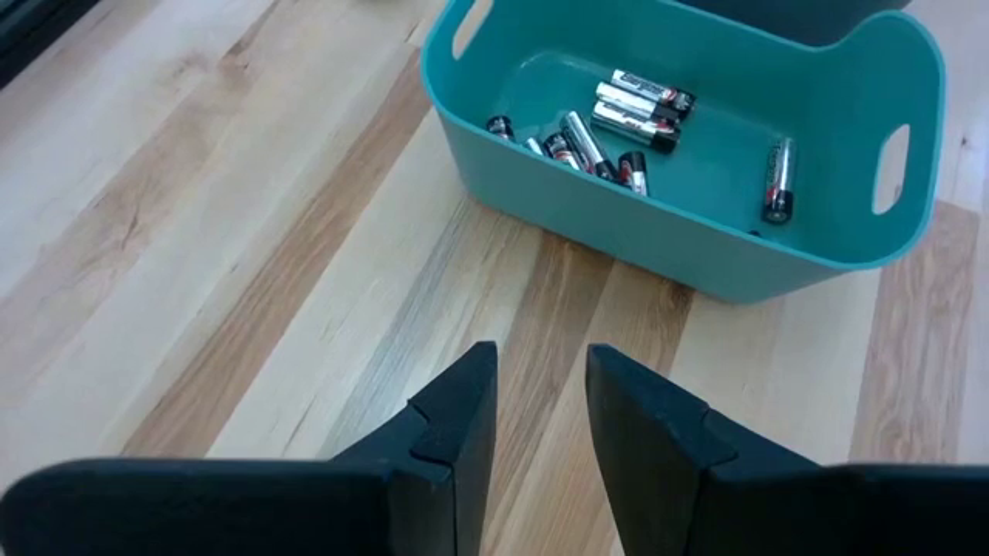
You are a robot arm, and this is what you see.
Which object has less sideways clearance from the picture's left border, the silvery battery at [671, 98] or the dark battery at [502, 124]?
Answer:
the dark battery
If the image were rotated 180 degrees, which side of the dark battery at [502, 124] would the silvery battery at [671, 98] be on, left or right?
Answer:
left
